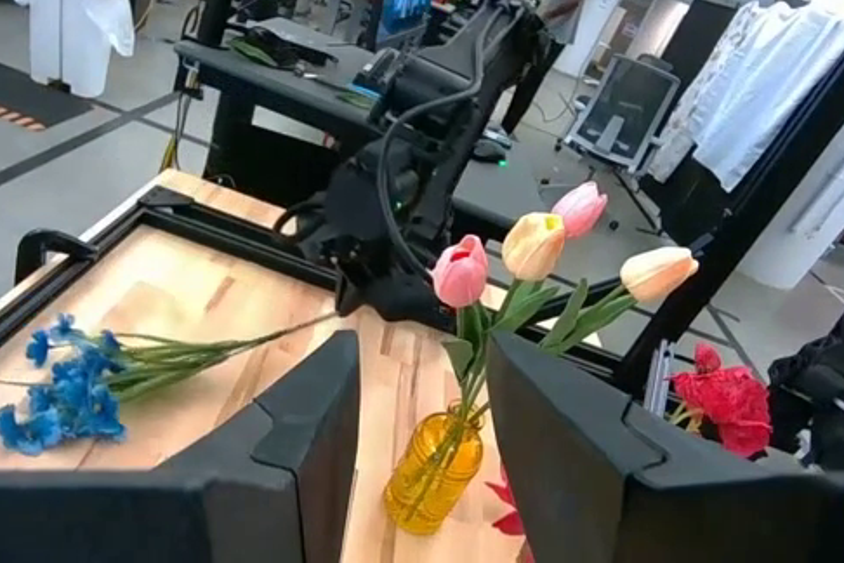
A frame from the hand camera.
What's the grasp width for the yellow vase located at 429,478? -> 0.058 m
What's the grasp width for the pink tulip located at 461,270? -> 0.033 m
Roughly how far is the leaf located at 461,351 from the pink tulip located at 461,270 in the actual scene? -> 0.103 m
